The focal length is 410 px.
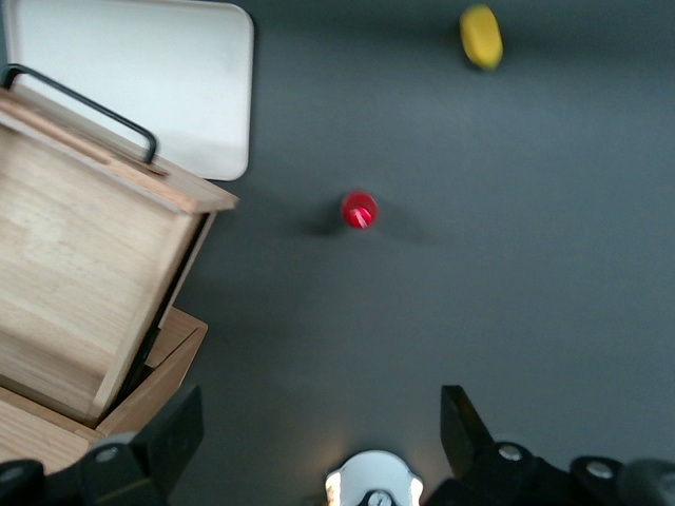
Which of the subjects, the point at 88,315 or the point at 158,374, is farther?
the point at 158,374

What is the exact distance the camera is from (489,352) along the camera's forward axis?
74.1cm

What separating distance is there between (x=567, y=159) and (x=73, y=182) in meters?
0.697

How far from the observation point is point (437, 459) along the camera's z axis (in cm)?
79.1

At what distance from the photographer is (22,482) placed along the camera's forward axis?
0.094 m

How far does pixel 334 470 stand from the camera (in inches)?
31.38

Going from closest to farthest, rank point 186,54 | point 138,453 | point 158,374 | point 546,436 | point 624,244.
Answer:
1. point 138,453
2. point 158,374
3. point 186,54
4. point 624,244
5. point 546,436

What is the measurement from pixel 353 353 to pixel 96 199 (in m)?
0.494

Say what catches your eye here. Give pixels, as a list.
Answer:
- handle (89, 100)

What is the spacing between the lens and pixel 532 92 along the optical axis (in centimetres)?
64.2

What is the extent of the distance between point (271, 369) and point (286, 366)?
2.8 centimetres

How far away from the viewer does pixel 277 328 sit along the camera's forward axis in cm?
73.3

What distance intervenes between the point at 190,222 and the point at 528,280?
590mm

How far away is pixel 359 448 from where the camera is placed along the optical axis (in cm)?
78.6

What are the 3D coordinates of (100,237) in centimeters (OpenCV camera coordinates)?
(-24.3, -1.6, 40.6)

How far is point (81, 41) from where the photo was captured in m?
0.630

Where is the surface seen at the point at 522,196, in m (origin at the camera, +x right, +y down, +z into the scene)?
(0.303, -0.096, 0.679)

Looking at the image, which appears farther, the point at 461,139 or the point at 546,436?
the point at 546,436
